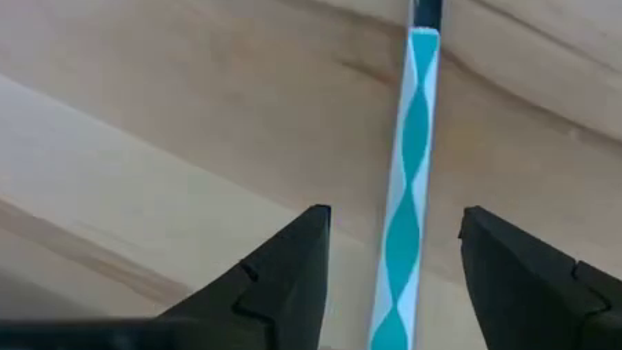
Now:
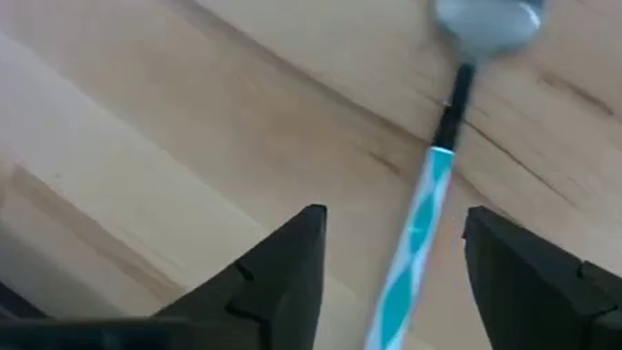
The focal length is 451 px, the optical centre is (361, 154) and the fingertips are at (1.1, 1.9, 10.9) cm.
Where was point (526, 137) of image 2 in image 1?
out of view
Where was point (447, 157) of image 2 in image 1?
[431, 41]
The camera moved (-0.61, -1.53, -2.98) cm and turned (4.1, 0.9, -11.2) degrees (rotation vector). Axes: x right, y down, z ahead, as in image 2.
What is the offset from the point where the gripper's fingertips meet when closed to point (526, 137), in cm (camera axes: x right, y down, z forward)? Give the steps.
Same point in image 1: out of view, so can't triangulate
Estimated depth ≈ 12.7 cm
Right of the camera = (x − centre x) × depth / focal length = (526 − 361) × 12.7 / 451 = 4.6 cm
Down from the camera = (y − centre y) × depth / focal length = (137 − 154) × 12.7 / 451 = -0.5 cm
From the fingertips = (right, down, depth) − fingertips = (4.6, -0.5, 12.7) − (1.1, 1.9, 10.9) = (3.5, -2.4, 1.8) cm
Between the fingers? no
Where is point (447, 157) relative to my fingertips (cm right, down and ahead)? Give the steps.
Same point in image 1: (431, 41)
Lens distortion: small
Without the rotation = (431, 41) rotated by (-4.1, -0.9, 11.2) degrees = (440, 89)
Parallax in y = 89 − 157 = -68 px
Pixels from centre = 89 − 154 = -65 px
Depth = (focal length × move down − pixels from centre × move ahead) / parallax = (451 × (-1.53) − (-65) × (-2.98)) / (-68) = (-690.03 − 193.7) / (-68) = -883.73 / (-68) = 13.0 cm
Right of the camera = (x − centre x) × depth / focal length = (447 − 361) × 13.0 / 451 = 2.5 cm
Down from the camera = (y − centre y) × depth / focal length = (157 − 154) × 13.0 / 451 = 0.1 cm
From the fingertips = (right, down, depth) − fingertips = (2.5, 0.1, 13.0) − (1.1, 1.9, 10.9) = (1.4, -1.8, 2.1) cm
Between the fingers? no
